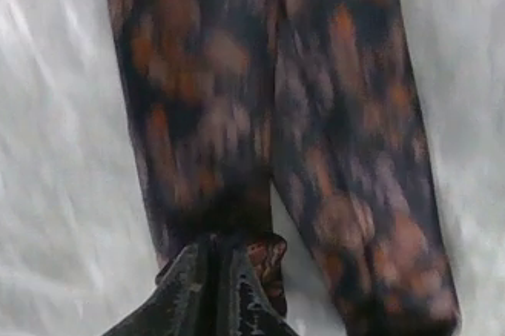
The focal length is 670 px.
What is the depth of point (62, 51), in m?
0.147
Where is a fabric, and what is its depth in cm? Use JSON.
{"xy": [255, 13], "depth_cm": 13.4}
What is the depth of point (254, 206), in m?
0.160
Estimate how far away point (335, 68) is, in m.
0.145
